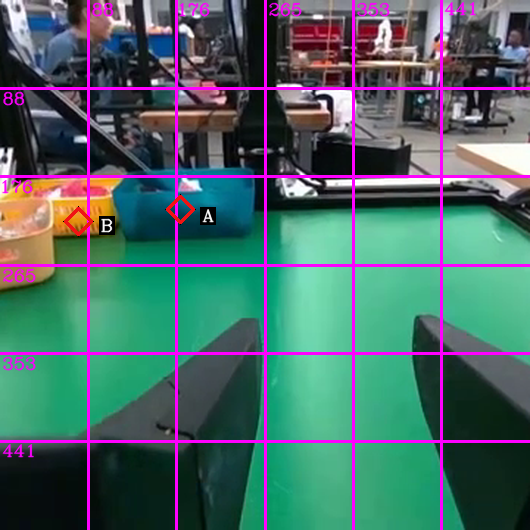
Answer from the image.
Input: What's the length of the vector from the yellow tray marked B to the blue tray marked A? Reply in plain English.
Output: About 14.8 cm.
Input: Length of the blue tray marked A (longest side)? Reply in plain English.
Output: I make the blue tray marked A about 18.6 cm.
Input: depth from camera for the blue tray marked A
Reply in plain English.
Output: Estimated at 65.2 cm.
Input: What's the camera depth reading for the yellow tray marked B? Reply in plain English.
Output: Somewhere near 66.7 cm.
